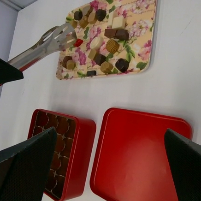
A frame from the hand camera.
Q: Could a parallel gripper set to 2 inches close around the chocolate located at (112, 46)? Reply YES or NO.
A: YES
